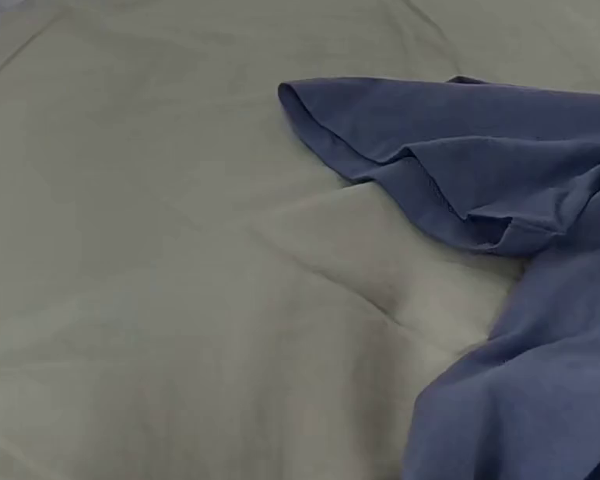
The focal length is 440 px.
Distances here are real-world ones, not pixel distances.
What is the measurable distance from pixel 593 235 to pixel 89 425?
0.648 ft

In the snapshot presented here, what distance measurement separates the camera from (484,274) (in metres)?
0.157

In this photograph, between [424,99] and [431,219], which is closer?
[431,219]

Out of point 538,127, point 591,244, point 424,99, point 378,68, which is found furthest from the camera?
point 378,68

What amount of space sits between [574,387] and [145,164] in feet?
0.718

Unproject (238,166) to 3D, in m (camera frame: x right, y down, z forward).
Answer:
(-0.030, -0.035, 0.217)

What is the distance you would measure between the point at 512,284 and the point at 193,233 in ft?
0.424

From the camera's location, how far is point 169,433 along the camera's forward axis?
12.8 centimetres

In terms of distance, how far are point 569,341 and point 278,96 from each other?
0.686 feet

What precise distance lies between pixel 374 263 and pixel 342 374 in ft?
0.156

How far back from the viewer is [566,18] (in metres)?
0.406

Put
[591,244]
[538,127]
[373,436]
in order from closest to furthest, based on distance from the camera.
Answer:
[373,436] → [591,244] → [538,127]

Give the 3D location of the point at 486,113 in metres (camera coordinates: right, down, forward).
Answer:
(0.085, -0.066, 0.203)

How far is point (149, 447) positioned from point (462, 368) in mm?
102

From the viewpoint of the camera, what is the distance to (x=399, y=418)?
121 mm

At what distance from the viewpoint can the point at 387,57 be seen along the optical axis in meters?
0.295

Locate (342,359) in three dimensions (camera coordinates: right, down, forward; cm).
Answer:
(1.3, 3.8, 13.8)

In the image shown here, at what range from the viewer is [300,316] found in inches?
5.98

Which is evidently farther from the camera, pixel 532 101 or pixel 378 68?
pixel 378 68

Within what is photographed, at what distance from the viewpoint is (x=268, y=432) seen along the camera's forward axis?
124 millimetres

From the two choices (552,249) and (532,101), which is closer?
(552,249)

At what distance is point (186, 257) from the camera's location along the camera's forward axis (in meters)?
0.179

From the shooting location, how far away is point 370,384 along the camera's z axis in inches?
5.14
